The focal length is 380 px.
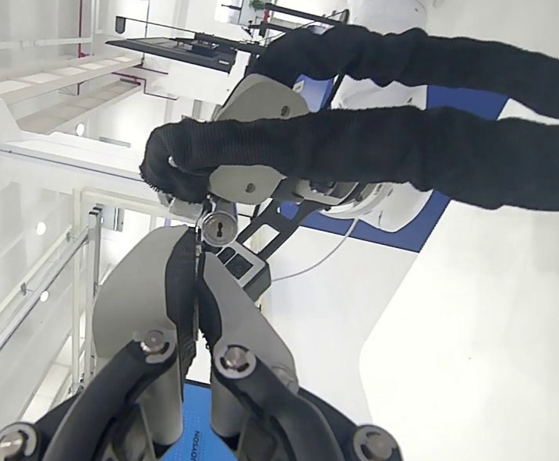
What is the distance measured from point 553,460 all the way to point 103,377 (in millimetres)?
478

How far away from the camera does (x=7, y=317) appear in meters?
4.636

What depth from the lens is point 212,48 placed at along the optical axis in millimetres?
2603

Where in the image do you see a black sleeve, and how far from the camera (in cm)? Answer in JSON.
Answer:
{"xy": [502, 152], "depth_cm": 15.4}

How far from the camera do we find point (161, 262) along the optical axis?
10.9 centimetres

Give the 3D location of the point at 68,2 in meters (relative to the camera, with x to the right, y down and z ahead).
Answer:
(-3.576, -3.990, 5.997)

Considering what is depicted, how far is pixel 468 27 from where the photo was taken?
1.938m

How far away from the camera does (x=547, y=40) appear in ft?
4.721

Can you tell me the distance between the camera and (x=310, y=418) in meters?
0.076

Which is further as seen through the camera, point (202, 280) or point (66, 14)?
point (66, 14)

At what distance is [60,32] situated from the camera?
19.485 feet

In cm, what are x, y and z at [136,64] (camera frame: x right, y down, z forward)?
(-271.2, -321.2, 693.5)

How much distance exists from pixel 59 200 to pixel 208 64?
5.076 metres

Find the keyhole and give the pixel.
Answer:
(219,226)

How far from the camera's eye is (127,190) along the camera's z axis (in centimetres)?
557.4

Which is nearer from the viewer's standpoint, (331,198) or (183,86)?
(331,198)

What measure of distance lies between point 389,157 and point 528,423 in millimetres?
428

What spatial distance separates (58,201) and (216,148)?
706.0 centimetres

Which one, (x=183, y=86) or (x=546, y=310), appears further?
(x=183, y=86)
